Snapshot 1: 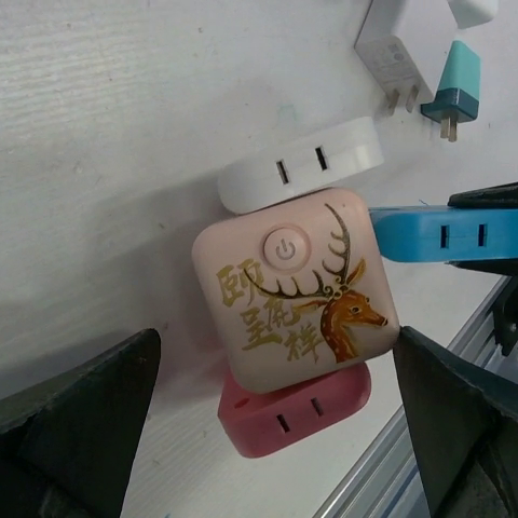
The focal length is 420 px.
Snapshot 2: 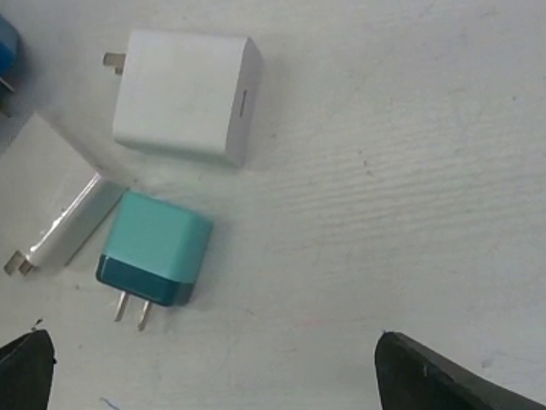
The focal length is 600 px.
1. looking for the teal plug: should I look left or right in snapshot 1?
right
